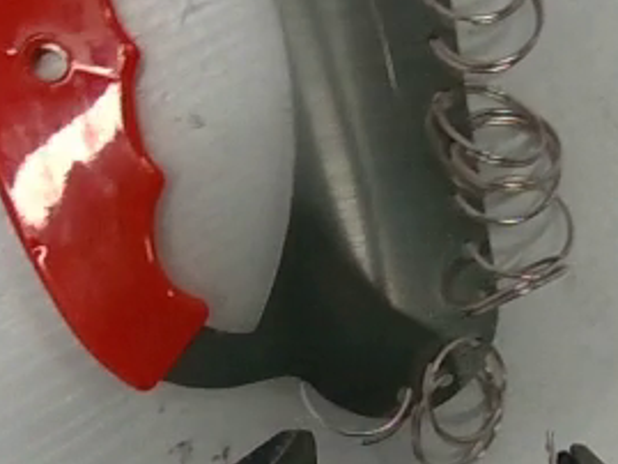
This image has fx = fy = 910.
**What's the camera's distance to point 439,391? No need to be exact. Don't use digits.**
nineteen centimetres

**Is the camera more than 7.6 centimetres away from point 490,97? (yes/no)**
yes

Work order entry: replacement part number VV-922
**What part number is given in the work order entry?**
VV-922

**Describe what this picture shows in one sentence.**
A dark grey metal piece with a glossy red, wavy-edged part beside it and thin wire loops along its edge lies on a pale surface, with dark gripper tips at the bottom of the view.

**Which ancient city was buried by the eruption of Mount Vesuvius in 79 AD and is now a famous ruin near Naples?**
The city was Pompeii.

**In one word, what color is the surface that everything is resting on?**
White

**From the camera, how far is the grey metal plate @ 334,207? No need to be exact. Don't use digits.**
eighteen centimetres

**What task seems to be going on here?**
Reaching toward a metal object with wire loops

